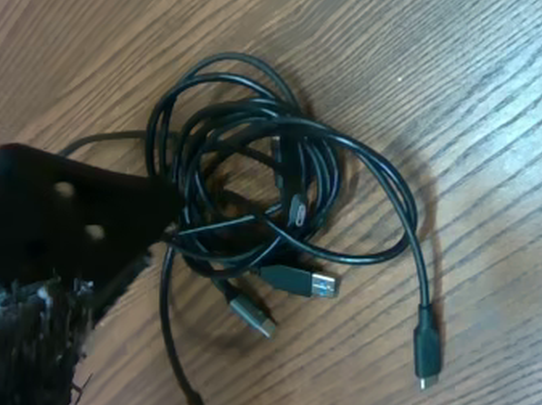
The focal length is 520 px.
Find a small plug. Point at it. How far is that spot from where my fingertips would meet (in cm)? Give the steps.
Where the fingertips would meet: pixel (346, 319), depth ~ 9.5 cm
Small plug: pixel (425, 333), depth ~ 24.1 cm
Ahead = object depth - fingertip depth = 24.1 - 9.5 = 14.6 cm
Right of the fingertips ~ 3.6 cm
Down from the fingertips ~ 6.1 cm
Distance = sqrt(ahead**2 + right**2 + down**2) = sqrt(14.6**2 + 3.6**2 + 6.1**2) = 16.2 cm
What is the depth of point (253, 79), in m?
0.288
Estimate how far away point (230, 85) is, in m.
0.308
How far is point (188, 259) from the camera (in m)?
0.290
